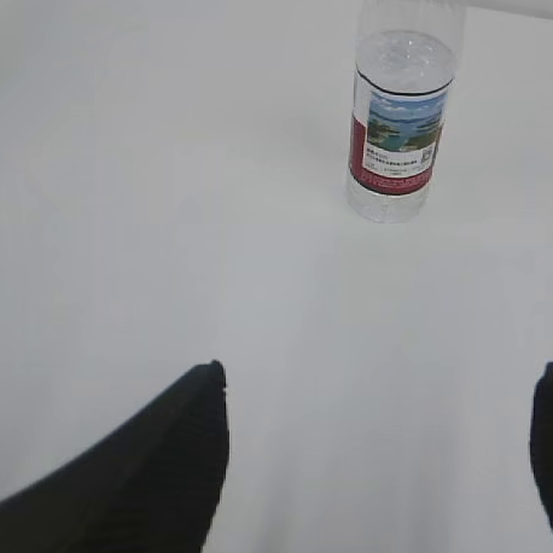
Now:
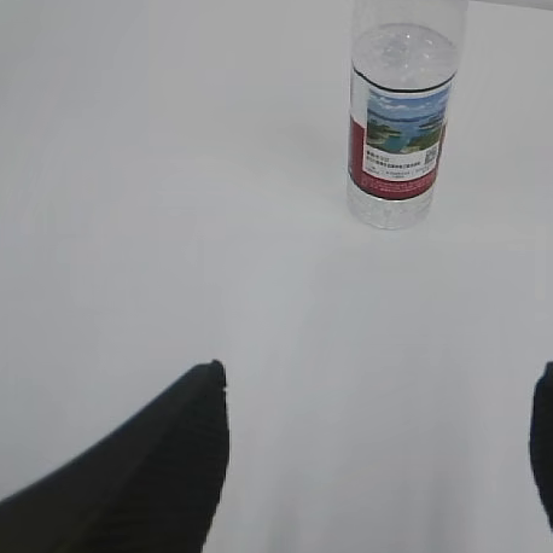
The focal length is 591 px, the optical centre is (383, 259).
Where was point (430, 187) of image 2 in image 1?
[425, 184]
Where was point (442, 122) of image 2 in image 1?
[438, 124]
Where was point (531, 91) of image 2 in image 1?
[525, 96]
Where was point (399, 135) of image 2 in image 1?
[397, 135]
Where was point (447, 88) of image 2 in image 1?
[444, 93]
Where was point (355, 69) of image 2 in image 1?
[359, 71]
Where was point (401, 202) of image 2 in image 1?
[398, 197]
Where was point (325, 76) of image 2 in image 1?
[328, 74]
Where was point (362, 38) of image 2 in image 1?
[367, 42]
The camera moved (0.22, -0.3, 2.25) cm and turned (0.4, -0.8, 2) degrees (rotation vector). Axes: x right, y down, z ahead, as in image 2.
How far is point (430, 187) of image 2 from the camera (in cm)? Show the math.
Match in image 1: (425, 184)
Lens distortion: small
Corrected for the turn = (425, 184) rotated by (-0.4, 0.8, -2) degrees = (431, 187)
Shift in x = 431 − 430 = 1 px, too small to triangulate
Estimated depth ≈ 40.6 cm
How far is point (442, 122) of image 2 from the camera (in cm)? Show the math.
Match in image 1: (438, 124)
Lens distortion: small
Corrected for the turn = (438, 124) rotated by (-0.4, 0.8, -2) degrees = (442, 126)
Shift in y = 126 − 122 = 4 px, too small to triangulate
Estimated depth ≈ 35.8 cm
